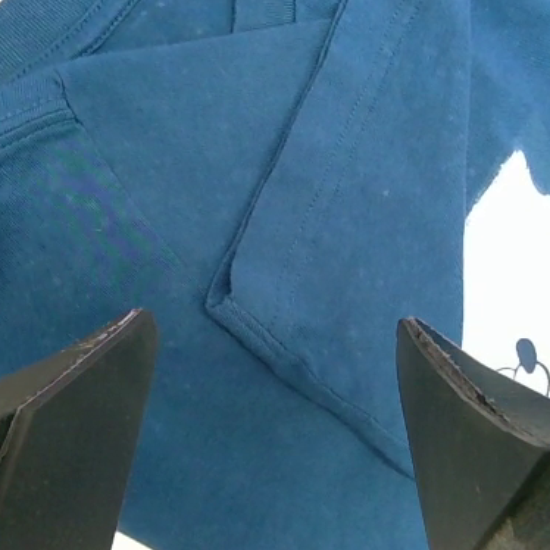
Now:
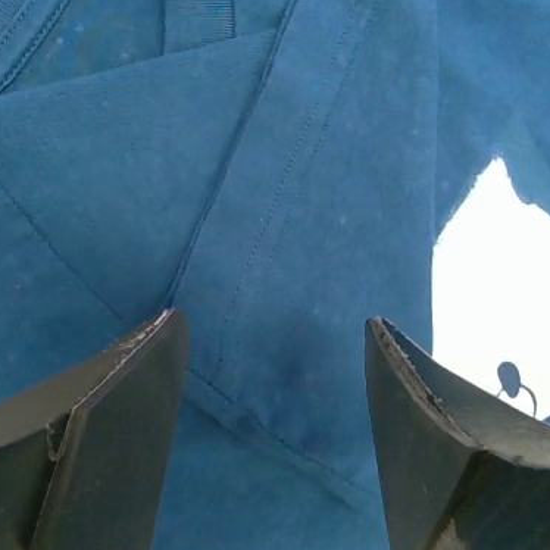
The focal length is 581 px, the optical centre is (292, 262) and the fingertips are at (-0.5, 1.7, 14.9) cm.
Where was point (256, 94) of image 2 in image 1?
[313, 74]
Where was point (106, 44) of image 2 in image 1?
[183, 20]
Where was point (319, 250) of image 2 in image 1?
[364, 218]
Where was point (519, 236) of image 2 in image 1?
[535, 225]
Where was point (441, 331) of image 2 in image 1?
[470, 299]
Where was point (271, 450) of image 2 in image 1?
[319, 398]
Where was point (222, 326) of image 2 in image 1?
[277, 281]
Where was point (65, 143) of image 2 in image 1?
[147, 103]
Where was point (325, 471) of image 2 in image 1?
[368, 420]
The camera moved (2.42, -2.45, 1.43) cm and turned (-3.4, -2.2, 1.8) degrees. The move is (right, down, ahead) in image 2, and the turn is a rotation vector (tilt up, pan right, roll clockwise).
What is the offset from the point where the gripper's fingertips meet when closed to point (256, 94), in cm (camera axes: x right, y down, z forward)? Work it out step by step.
Same point in image 1: (313, 74)
Lens distortion: small
With the camera's turn undone = (313, 74) rotated by (3.4, 2.2, -1.8) degrees = (329, 34)
Parallax in x = 329 − 256 = 73 px
Pixels from centre = 329 − 292 = 37 px
Depth = (focal length × move right − pixels from centre × move ahead) ÷ parallax = (581 × 2.42 − 37 × 1.43) ÷ 73 = (1406.02 − 52.91) ÷ 73 = 1353.11 ÷ 73 = 18.5 cm
Right of the camera = (x − centre x) × depth ÷ focal length = (256 − 292) × 18.5 ÷ 581 = -1.1 cm
Down from the camera = (y − centre y) × depth ÷ focal length = (94 − 262) × 18.5 ÷ 581 = -5.3 cm
From the fingertips = (right, down, depth) − fingertips = (-1.1, -5.3, 18.5) − (-0.5, 1.7, 14.9) = (-0.6, -7.0, 3.6) cm
Would the fingertips close on that exact spot? no
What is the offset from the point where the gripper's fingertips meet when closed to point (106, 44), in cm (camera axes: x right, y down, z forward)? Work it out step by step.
Same point in image 1: (183, 20)
Lens distortion: small
With the camera's turn undone = (183, 20) rotated by (3.4, 2.2, -1.8) degrees = (195, -16)
Parallax in x = 195 − 106 = 89 px
Pixels from centre = 195 − 292 = -97 px
Depth = (focal length × move right − pixels from centre × move ahead) ÷ parallax = (581 × 2.42 − (-97) × 1.43) ÷ 89 = (1406.02 − (-138.71)) ÷ 89 = 1544.73 ÷ 89 = 17.4 cm
Right of the camera = (x − centre x) × depth ÷ focal length = (106 − 292) × 17.4 ÷ 581 = -5.6 cm
Down from the camera = (y − centre y) × depth ÷ focal length = (44 − 262) × 17.4 ÷ 581 = -6.5 cm
From the fingertips = (right, down, depth) − fingertips = (-5.6, -6.5, 17.4) − (-0.5, 1.7, 14.9) = (-5.1, -8.2, 2.5) cm
Would the fingertips close on that exact spot? no
